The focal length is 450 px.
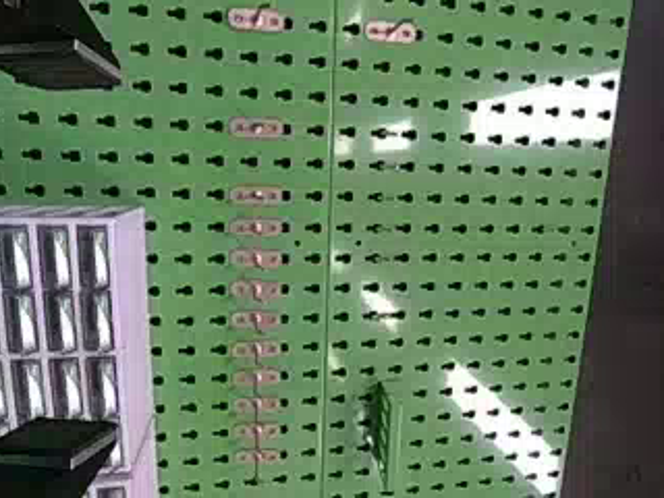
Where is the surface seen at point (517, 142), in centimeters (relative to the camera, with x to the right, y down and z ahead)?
(31.6, -18.2, 75.8)

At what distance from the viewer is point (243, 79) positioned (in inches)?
25.71

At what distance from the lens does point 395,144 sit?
70.8cm

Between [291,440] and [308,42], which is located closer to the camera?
[308,42]

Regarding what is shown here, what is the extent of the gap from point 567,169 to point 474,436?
0.516 metres

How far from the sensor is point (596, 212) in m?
0.793

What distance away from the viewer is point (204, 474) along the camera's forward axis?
2.478 ft

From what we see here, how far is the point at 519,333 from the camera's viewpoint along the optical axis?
31.94 inches

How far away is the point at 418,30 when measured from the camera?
0.686m

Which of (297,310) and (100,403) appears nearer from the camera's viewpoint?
(100,403)

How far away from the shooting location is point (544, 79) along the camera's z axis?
2.397 ft

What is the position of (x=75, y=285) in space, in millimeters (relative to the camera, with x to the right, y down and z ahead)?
(-297, 42, 518)

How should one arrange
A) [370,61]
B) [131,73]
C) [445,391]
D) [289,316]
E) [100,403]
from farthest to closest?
[445,391] > [289,316] > [370,61] > [131,73] > [100,403]

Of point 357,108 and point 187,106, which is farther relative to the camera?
point 357,108

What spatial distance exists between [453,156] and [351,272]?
25.2 centimetres

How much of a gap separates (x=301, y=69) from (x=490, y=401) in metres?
0.667

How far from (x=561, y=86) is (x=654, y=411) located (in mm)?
773

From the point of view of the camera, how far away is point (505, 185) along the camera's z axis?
29.66 inches

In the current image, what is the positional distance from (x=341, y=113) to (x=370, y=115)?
0.150ft

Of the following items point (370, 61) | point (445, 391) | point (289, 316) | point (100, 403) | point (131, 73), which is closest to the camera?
point (100, 403)

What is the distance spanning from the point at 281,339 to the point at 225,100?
38.0 cm

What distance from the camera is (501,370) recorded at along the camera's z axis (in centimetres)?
81.8

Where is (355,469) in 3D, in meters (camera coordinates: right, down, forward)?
(0.044, 0.401, 0.806)
